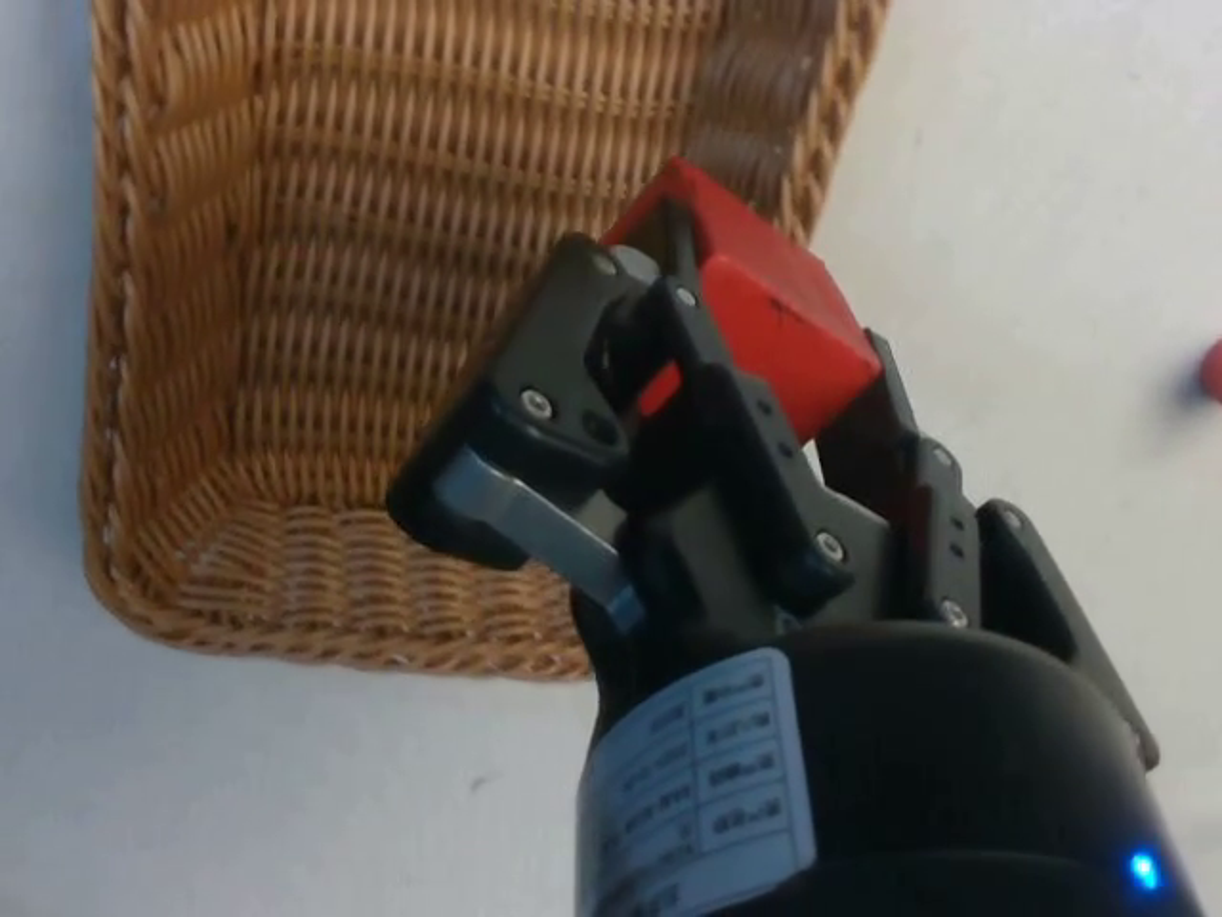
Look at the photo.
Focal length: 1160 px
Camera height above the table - 14.3 in
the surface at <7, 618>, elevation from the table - 0.0 in
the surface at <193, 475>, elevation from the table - 1.1 in
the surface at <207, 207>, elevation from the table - 1.3 in
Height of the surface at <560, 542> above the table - 9.6 in
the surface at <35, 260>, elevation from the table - 0.0 in
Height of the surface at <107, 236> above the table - 2.4 in
